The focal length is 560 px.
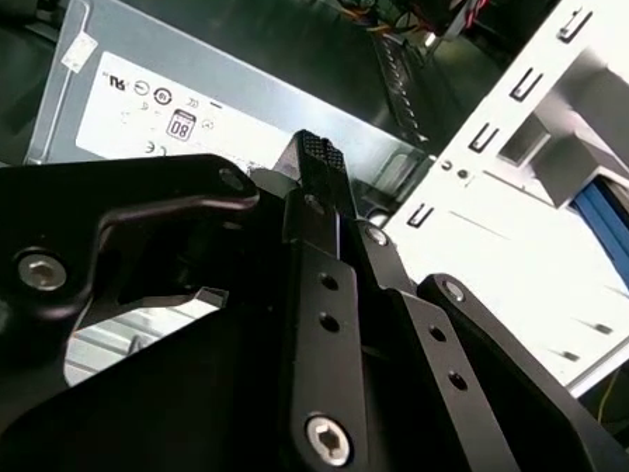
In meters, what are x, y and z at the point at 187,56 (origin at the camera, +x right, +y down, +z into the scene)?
(-0.045, -0.064, 0.191)

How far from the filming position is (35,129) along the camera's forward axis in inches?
8.17

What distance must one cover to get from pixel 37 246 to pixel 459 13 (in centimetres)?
15.6

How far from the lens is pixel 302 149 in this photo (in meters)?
0.152

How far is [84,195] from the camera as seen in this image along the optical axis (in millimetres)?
87

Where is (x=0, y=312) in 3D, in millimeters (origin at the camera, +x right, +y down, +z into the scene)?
(-38, 9, 64)

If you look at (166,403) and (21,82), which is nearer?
(166,403)

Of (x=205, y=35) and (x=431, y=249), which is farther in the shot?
(x=431, y=249)

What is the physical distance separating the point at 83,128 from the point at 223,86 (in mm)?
59

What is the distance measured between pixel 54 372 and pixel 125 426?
0.59 inches

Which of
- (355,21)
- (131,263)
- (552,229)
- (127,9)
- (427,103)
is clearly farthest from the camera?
(552,229)

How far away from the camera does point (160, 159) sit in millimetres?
107

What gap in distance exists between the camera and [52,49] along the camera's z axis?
0.326 m

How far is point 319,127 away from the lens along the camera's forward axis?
8.17 inches

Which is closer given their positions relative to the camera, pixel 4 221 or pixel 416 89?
pixel 4 221

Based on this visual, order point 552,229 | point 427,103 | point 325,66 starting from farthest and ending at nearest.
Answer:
point 552,229 → point 427,103 → point 325,66

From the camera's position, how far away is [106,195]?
0.089 m

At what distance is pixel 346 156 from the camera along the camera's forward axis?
215mm

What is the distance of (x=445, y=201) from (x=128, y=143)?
0.124 meters

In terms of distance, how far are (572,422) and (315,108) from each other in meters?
0.140

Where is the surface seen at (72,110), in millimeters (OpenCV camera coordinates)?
(-92, -48, 202)

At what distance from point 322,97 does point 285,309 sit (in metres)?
0.135

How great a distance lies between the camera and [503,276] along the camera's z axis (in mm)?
462
